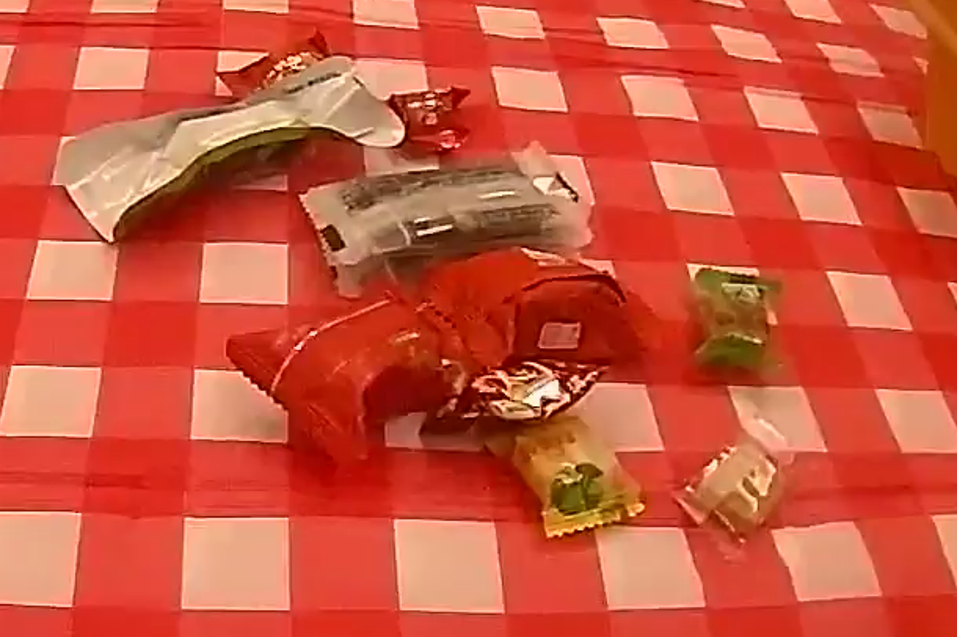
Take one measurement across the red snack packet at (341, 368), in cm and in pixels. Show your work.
Physical size ≈ 4.8 cm
Edges: (283, 407), (426, 313)
Size in pixels = √((426 - 283)² + (407 - 313)²) = 171 px
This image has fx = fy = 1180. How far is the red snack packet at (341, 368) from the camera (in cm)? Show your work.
Depth = focal length · physical size / size in pixels = 1180 · 4.8 / 171 = 33.1 cm
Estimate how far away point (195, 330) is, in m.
0.35
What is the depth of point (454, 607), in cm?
29.4
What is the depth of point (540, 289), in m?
0.34
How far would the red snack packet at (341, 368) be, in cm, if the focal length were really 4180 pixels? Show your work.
Depth = focal length · physical size / size in pixels = 4180 · 4.8 / 171 = 117.3 cm
